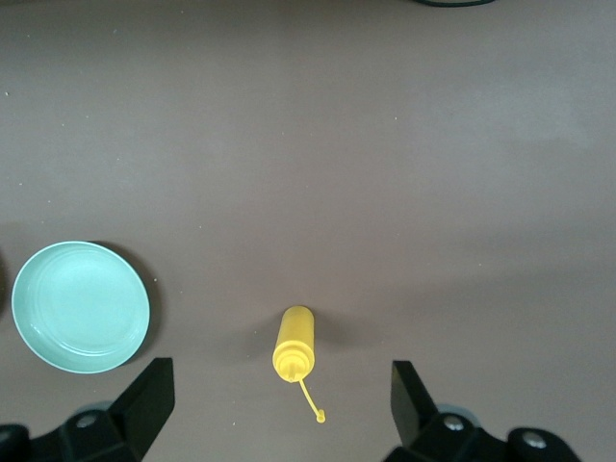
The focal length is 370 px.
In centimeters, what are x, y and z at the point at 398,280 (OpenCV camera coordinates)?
(13.1, 7.0, 55.0)

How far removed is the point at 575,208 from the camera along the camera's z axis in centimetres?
53.5

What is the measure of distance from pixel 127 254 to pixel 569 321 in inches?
26.36

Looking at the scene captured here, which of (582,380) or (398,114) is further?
(582,380)

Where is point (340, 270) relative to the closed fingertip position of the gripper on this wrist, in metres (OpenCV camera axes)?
(0.055, -0.004, 0.385)

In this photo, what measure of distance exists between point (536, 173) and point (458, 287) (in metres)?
0.197

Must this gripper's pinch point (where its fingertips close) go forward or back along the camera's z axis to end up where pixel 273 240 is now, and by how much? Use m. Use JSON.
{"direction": "forward", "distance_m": 0.380}

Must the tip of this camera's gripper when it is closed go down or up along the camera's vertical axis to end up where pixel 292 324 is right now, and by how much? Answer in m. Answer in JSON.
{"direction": "down", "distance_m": 0.058}

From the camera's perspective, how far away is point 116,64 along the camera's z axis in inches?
20.17

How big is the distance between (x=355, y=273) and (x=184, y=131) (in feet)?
1.046

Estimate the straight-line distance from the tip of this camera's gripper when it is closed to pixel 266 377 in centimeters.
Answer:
44.4

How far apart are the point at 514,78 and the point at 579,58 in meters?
0.092

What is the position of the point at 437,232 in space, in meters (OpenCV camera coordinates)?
(0.185, -0.001, 0.540)

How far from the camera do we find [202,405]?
1.900 ft

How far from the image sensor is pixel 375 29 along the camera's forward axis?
505mm

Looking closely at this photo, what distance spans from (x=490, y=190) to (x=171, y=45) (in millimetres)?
491

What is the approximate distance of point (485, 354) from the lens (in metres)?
0.565

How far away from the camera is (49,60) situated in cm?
51.2

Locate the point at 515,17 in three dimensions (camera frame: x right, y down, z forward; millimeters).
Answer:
(279, -293, 502)

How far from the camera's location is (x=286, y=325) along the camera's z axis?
482 mm

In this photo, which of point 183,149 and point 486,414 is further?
point 486,414

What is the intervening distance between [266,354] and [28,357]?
0.368 metres

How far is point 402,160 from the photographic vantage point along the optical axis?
527 millimetres

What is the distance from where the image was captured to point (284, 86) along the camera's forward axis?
1.689 ft
